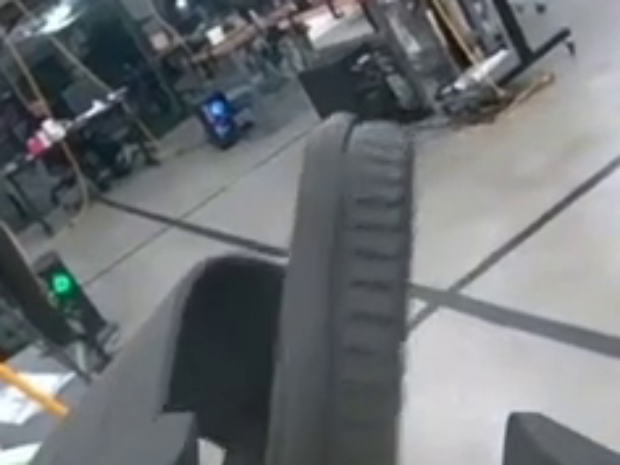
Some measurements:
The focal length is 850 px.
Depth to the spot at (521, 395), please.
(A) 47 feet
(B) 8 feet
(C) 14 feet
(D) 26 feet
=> B
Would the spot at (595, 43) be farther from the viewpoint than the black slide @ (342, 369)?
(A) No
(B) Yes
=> B
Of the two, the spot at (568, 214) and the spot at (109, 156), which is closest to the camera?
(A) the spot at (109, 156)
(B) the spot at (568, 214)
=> B
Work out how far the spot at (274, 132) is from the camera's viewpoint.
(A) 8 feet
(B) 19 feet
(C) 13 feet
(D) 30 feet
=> B
